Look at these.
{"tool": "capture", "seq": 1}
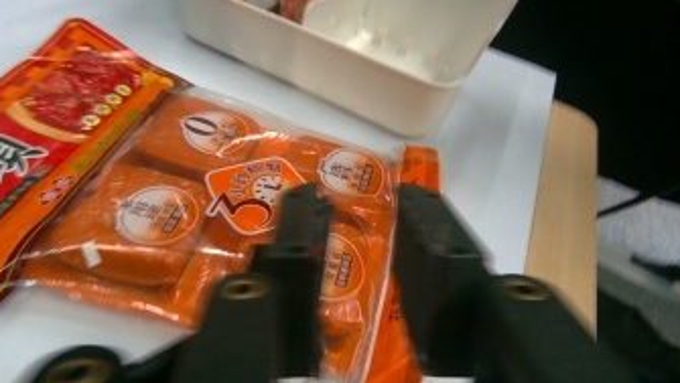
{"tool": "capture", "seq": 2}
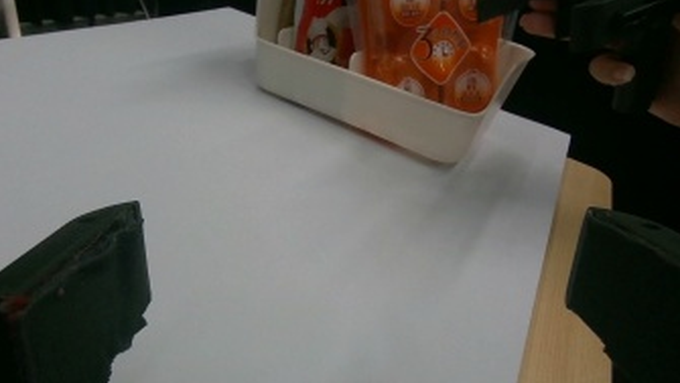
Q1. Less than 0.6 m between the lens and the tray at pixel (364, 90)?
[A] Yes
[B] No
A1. A

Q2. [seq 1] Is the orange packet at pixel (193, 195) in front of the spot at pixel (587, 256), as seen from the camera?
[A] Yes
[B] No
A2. A

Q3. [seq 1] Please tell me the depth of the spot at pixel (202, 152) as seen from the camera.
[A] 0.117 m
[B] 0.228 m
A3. B

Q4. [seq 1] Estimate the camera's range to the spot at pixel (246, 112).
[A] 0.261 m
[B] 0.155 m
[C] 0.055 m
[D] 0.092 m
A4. A

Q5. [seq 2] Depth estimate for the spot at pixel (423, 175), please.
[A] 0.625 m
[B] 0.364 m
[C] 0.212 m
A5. B

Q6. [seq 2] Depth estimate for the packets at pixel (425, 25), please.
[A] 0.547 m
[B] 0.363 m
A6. B

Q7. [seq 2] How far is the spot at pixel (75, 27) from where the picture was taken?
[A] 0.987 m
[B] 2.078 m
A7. B

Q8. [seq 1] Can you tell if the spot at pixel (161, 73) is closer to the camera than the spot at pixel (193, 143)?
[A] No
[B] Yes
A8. A

